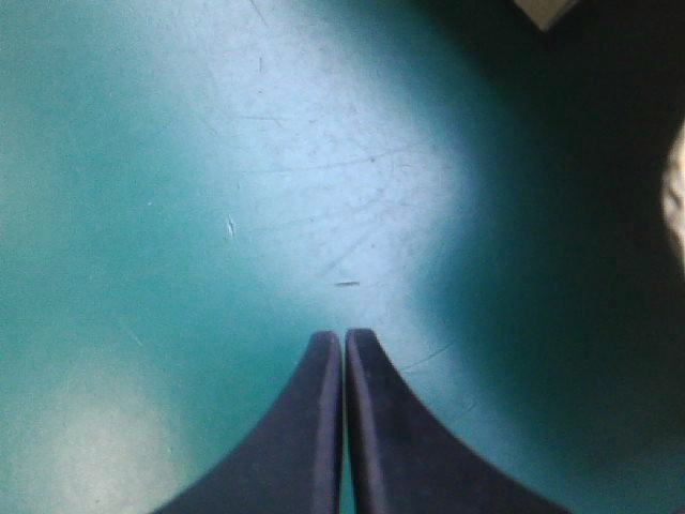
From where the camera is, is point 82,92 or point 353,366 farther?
point 82,92

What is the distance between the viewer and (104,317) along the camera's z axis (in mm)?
199

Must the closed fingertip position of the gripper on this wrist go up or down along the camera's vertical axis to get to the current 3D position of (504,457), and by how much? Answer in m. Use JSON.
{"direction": "down", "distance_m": 0.052}

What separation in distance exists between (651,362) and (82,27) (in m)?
0.26

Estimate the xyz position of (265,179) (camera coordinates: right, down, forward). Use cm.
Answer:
(-2.9, -2.1, 21.2)

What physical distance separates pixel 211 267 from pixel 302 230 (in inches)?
1.49

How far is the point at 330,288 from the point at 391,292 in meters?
0.02

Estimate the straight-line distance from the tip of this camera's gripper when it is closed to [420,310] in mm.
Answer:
90

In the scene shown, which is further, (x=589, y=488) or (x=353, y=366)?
(x=589, y=488)

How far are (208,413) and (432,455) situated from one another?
0.469 feet

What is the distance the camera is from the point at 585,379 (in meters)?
0.20

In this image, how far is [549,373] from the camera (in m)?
0.20

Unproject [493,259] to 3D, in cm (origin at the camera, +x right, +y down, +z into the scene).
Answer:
(6.2, 1.2, 21.0)

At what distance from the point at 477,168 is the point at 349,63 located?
0.07m

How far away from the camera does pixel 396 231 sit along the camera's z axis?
0.21m

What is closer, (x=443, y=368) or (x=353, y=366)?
(x=353, y=366)

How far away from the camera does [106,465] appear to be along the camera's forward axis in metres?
0.19

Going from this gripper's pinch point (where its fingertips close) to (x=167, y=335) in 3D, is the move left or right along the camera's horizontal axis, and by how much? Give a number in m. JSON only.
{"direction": "left", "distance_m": 0.065}

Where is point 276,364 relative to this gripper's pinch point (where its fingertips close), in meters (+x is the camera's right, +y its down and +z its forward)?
(-0.025, 0.019, 0.079)

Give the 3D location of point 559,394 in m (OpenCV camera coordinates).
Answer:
(0.083, 0.062, 0.201)

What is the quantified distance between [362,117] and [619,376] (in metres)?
0.14

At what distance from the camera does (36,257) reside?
0.663 feet

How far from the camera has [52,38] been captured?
218 mm

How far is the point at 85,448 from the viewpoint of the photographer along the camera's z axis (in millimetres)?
190

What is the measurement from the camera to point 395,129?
218 millimetres
